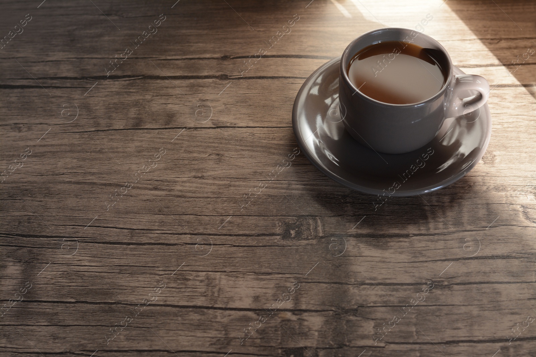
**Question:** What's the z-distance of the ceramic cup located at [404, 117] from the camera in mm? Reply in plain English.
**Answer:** The depth of the ceramic cup located at [404, 117] is 312 mm.

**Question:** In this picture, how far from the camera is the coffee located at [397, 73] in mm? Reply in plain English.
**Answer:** The distance between the lens and the coffee located at [397, 73] is 339 mm.

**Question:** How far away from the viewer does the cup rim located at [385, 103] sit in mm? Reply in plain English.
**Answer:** The picture puts the cup rim located at [385, 103] at a depth of 308 mm.

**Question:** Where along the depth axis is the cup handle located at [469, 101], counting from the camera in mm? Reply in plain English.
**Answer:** The camera is separated from the cup handle located at [469, 101] by 338 mm.

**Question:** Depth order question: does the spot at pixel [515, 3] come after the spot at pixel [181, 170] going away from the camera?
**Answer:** Yep

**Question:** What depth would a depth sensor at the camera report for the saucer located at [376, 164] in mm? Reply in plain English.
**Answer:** Looking through the camera, the saucer located at [376, 164] is about 345 mm away.

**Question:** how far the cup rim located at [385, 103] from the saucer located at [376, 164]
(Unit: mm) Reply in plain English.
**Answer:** Measured in 3D, the distance from the cup rim located at [385, 103] to the saucer located at [376, 164] is 53 mm.

